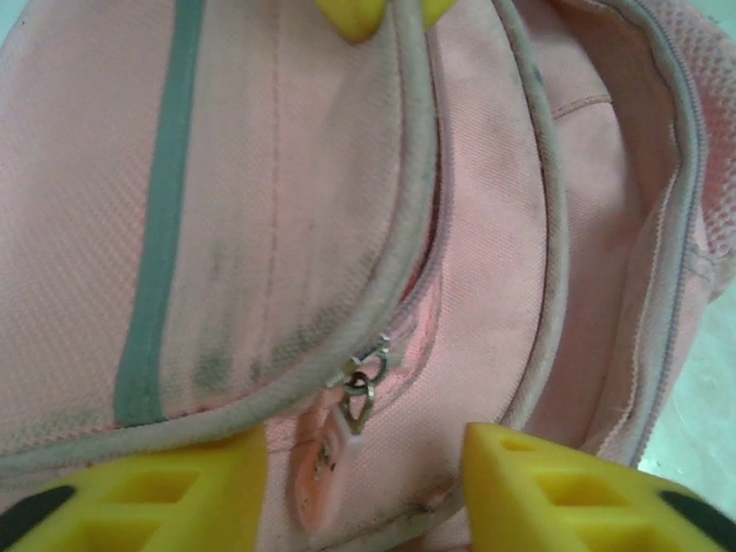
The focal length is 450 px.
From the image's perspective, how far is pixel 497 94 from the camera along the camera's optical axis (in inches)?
5.08

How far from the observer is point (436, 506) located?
10.2 cm

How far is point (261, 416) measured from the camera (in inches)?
2.85

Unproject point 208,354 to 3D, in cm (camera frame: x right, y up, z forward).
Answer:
(-2.6, -1.3, 7.8)

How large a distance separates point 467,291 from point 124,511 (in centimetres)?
8.3

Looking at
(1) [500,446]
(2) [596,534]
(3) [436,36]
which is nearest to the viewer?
(2) [596,534]

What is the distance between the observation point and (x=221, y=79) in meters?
0.093

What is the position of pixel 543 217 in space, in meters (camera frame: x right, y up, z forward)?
(0.050, 0.017, 0.122)

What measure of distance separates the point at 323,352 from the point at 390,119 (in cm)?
4.1

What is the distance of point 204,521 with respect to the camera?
60 mm

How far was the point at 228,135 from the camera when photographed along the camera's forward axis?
3.56 inches

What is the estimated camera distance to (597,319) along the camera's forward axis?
0.125 metres

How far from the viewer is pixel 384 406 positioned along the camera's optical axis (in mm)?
100

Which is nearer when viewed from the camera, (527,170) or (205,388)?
(205,388)

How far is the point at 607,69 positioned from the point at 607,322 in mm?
84

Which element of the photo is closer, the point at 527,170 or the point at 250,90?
the point at 250,90

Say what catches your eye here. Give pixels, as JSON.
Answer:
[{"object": "grey strip", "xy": [155, 230]}]

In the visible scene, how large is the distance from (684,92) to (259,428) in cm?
14.2
